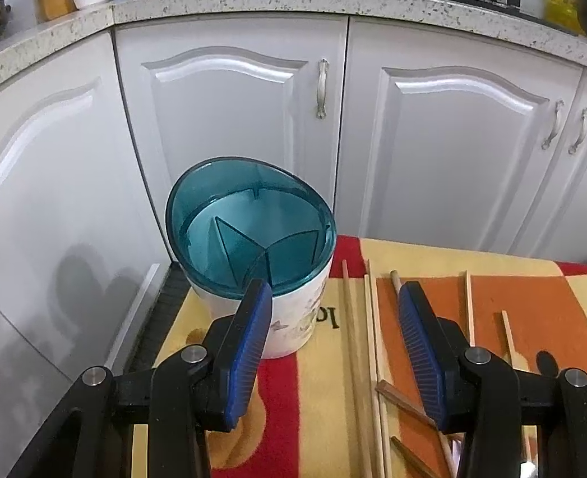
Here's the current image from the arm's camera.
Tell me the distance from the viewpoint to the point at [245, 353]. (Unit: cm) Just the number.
9
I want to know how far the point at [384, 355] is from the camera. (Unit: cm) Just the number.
30
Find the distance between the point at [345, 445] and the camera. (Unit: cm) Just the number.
24
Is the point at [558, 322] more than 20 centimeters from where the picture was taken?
Yes.
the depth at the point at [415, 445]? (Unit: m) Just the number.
0.23
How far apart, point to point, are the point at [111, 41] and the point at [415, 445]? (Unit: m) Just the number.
0.76
